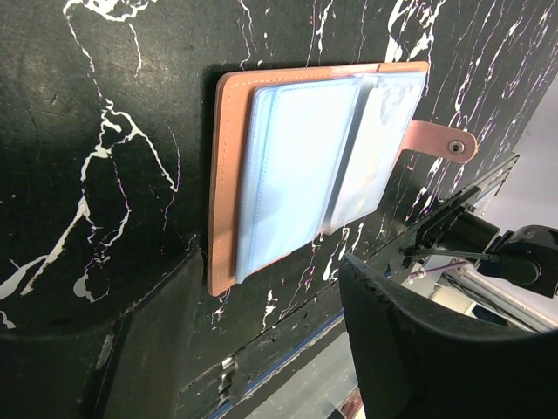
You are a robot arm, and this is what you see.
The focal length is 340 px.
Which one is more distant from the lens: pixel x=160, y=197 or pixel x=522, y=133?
Pixel x=522, y=133.

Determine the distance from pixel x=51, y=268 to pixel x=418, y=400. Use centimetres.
10.9 cm.

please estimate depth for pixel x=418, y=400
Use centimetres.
6.7 cm.

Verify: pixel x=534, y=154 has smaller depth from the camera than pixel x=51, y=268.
No.

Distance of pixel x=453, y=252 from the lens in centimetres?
44.8 cm.

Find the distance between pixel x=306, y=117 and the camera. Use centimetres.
14.1 cm.

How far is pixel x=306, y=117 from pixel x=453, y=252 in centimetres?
39.2 cm.

